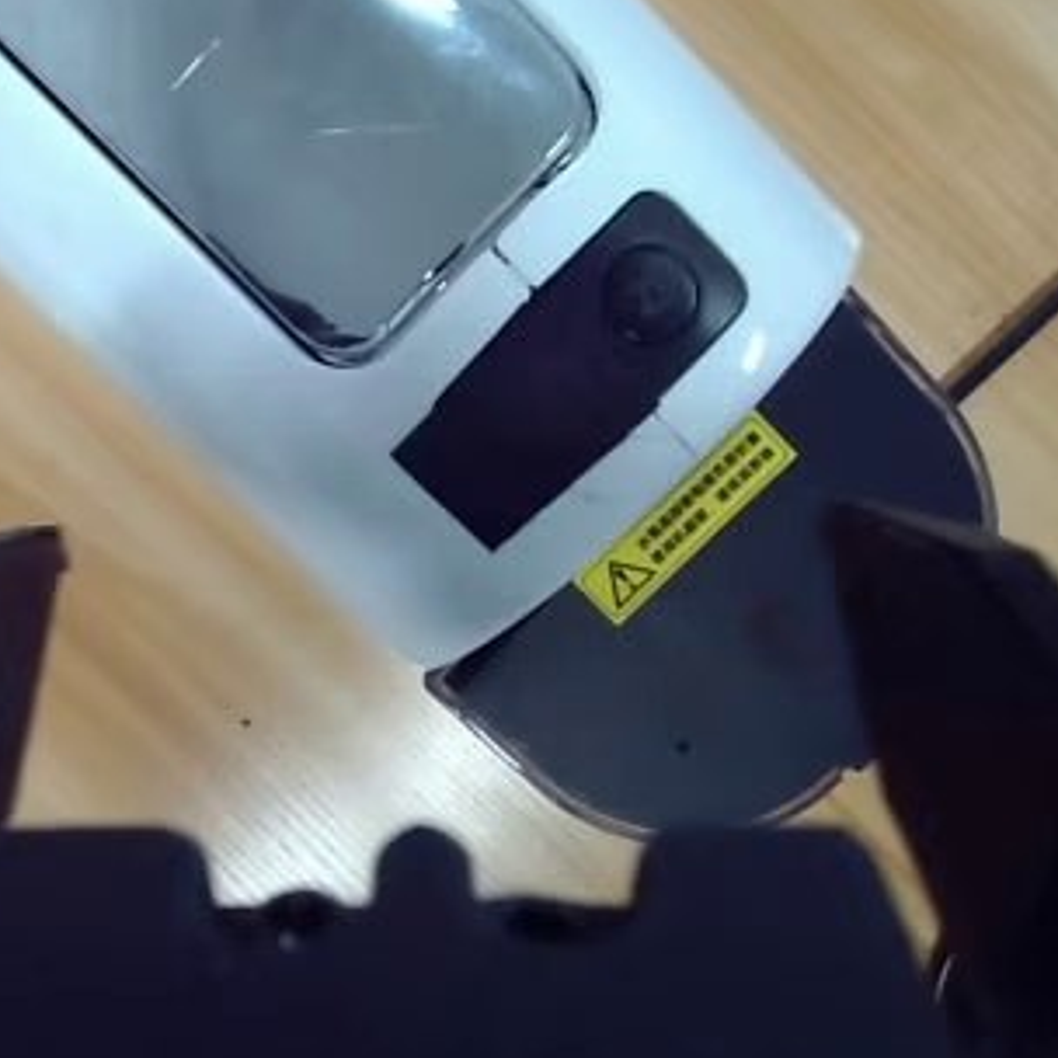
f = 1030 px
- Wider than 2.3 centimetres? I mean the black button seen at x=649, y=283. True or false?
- false
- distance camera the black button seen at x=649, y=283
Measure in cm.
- approximately 13 centimetres
